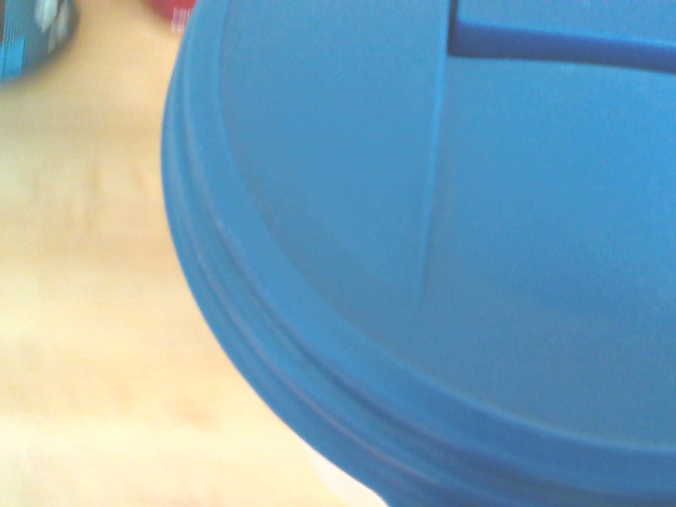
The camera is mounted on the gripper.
How much more distant than the spot at [230, 445] is the spot at [155, 42] in mm? Number only. -> 101
Looking at this photo, what's the depth of the spot at [278, 464] in mm? Number only. -> 401
Estimate how far the spot at [278, 464] lies from the spot at [230, 445] in the physical scene. Measure in mm. Number only. -> 32
